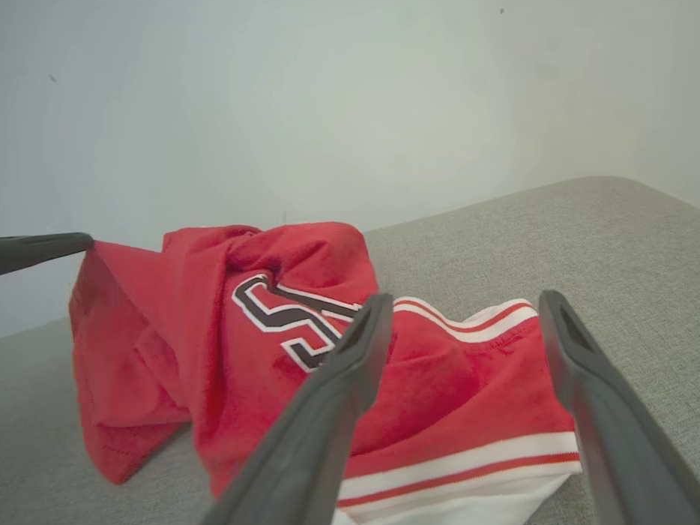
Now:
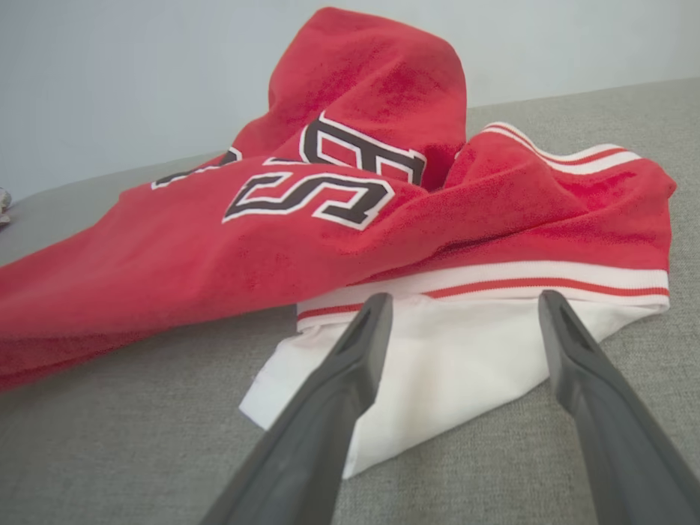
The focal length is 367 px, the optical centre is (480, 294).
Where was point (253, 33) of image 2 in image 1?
[129, 183]
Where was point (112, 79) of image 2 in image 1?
out of view
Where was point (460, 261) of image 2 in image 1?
hidden
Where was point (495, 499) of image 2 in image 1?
out of view
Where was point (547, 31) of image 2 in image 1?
[416, 157]
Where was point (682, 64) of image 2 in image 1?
[537, 170]
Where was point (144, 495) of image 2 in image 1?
out of view
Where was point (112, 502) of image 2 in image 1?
out of view
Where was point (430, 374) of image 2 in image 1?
out of view
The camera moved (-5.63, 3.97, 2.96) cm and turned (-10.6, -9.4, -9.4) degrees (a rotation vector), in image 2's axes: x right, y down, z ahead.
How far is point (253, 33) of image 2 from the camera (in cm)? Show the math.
Same point in image 1: (129, 183)
Lens distortion: too large to triangulate
Depth: about 49.1 cm
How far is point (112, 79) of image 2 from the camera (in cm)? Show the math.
Same point in image 1: out of view, so can't triangulate
Depth: about 52.0 cm
